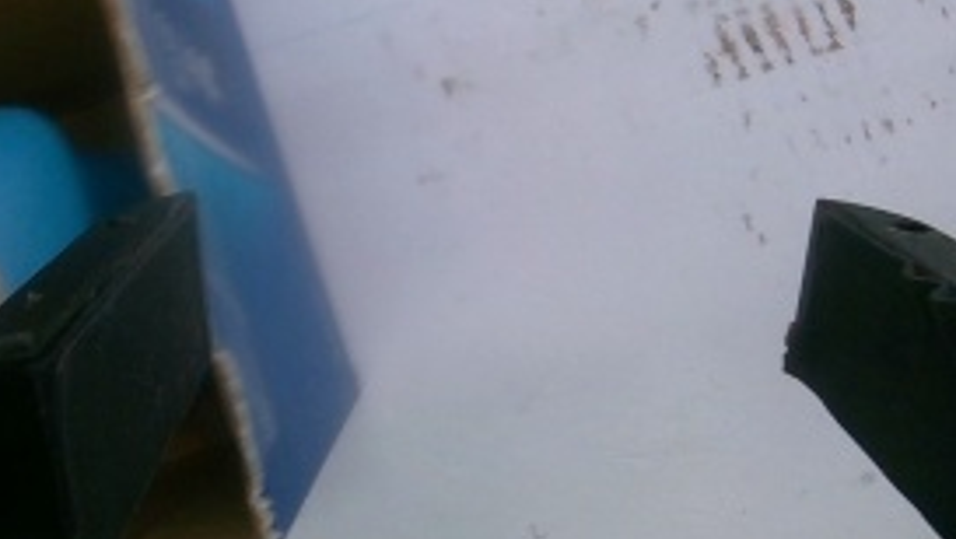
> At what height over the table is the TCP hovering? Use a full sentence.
The fingertips are 22.2 centimeters off the table.
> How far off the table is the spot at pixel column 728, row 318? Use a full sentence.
Measured up from the table, the spot at pixel column 728, row 318 is at 0.0 centimeters.
